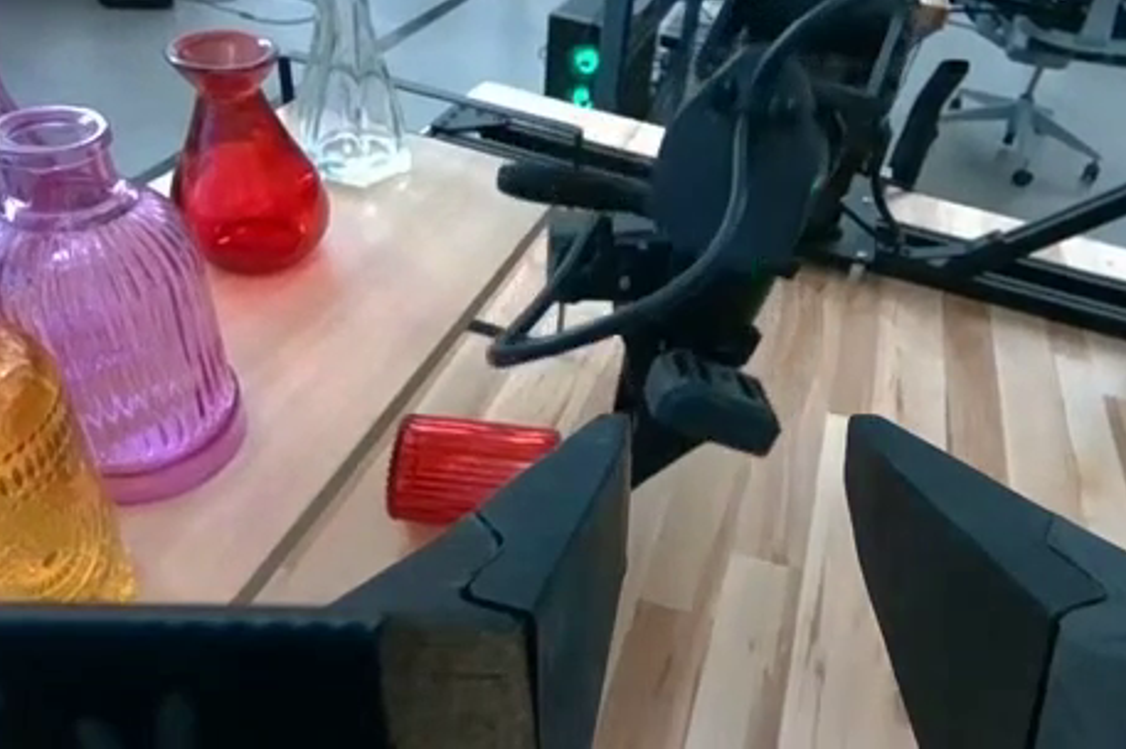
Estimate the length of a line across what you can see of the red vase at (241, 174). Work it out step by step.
Real size ≈ 10.8 cm
Endpoints: (192, 36), (275, 270)
Size in pixels = sqrt((275 - 192)^2 + (270 - 36)^2) = 248 px
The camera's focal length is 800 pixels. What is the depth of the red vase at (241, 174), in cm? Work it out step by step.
Depth = focal length * real size / size in pixels = 800 * 10.8 / 248 = 34.8 cm
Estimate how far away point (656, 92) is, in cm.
273.3
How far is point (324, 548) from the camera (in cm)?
43.4
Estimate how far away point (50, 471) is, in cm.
19.8
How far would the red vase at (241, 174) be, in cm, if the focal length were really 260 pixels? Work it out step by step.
Depth = focal length * real size / size in pixels = 260 * 10.8 / 248 = 11.3 cm
